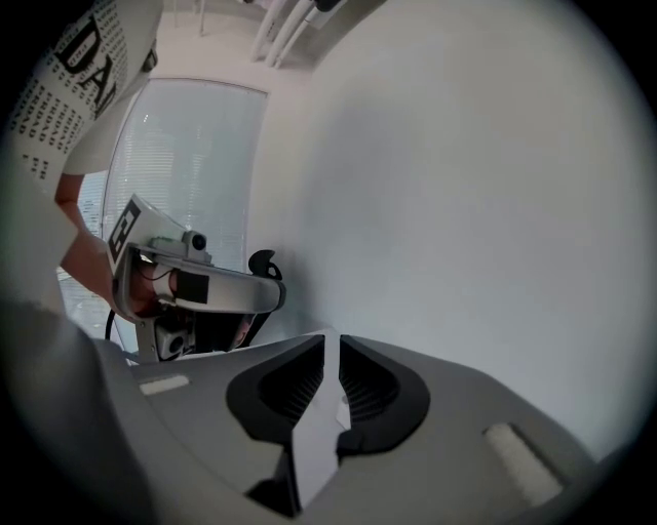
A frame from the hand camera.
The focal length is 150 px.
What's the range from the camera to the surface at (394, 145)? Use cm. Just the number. 43.3
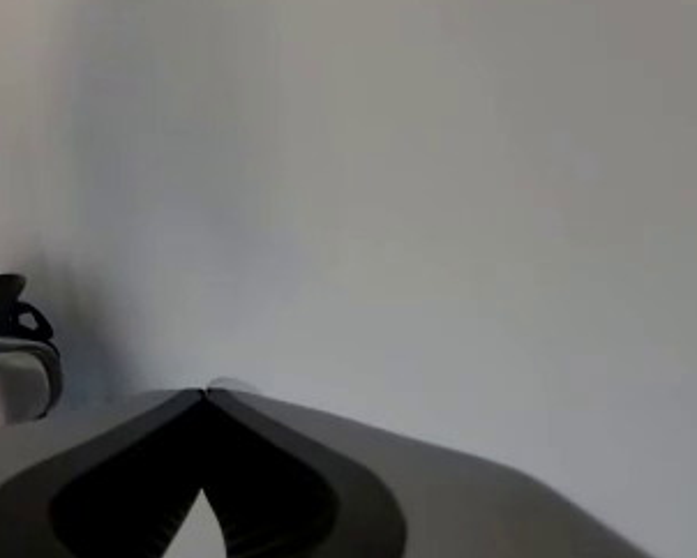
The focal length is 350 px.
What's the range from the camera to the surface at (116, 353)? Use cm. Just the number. 80.6
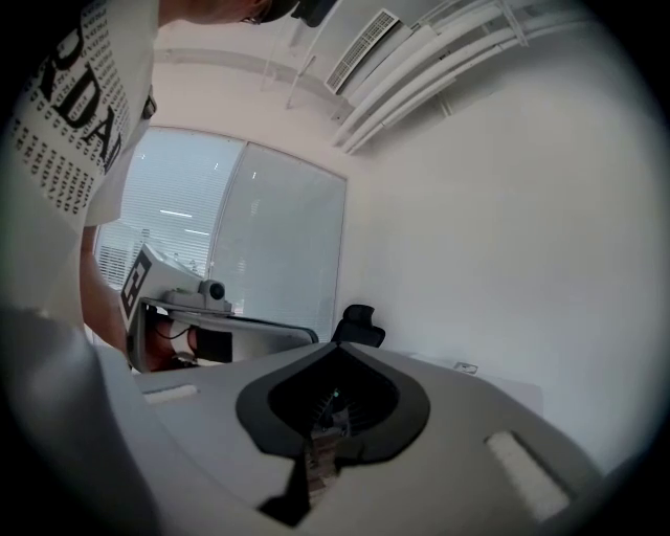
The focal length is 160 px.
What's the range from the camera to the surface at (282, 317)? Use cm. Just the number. 143.7
